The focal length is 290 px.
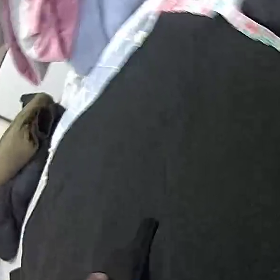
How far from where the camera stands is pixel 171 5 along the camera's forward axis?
15.30 inches

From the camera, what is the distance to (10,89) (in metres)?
1.897

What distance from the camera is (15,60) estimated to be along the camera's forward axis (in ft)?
2.002

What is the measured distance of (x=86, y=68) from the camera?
550 millimetres

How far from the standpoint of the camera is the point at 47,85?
1837 mm

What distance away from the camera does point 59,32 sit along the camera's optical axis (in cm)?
49.7

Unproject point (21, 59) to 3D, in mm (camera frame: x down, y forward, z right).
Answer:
(-176, 604, -271)

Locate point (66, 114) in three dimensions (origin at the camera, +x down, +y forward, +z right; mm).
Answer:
(-63, 711, -184)

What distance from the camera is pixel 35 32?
0.494 m

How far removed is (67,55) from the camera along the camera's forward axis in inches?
20.29

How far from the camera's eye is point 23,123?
824mm

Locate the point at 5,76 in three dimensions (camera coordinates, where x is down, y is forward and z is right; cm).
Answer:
(-42.5, 184.9, -94.0)
